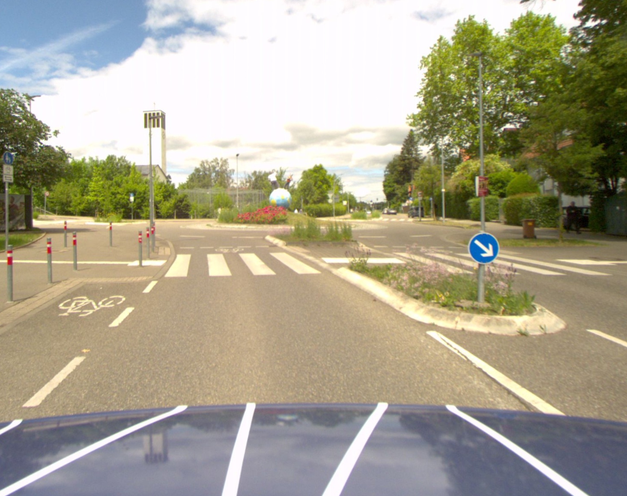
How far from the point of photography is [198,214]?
46362mm

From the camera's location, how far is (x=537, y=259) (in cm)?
1332

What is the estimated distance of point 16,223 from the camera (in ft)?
60.0

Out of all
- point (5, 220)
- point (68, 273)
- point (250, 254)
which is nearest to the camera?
point (68, 273)

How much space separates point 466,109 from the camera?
51114mm

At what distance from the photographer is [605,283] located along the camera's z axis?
9.55 metres

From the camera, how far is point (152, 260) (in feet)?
37.6

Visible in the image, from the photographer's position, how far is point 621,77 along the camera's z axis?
52.7 ft

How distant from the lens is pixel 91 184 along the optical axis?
157 ft

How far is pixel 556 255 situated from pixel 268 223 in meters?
17.9

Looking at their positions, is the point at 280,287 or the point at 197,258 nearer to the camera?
the point at 280,287

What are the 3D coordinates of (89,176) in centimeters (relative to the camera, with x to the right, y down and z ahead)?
(-3299, -1028, 5160)

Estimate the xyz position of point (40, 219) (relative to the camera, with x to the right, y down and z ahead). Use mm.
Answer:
(-27278, -2635, 34744)

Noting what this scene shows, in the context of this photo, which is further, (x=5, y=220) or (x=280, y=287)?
(x=5, y=220)

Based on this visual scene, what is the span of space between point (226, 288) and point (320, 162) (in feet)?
200

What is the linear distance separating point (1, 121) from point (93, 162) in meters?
41.1

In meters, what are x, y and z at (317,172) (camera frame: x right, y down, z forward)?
(0.08, -12.86, 66.07)

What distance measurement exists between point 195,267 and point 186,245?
552cm

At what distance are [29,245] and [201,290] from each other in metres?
9.96

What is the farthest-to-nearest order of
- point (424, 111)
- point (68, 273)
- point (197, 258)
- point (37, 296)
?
point (424, 111) > point (197, 258) > point (68, 273) > point (37, 296)

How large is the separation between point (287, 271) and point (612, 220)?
18.9 m

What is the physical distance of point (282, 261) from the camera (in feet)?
38.5
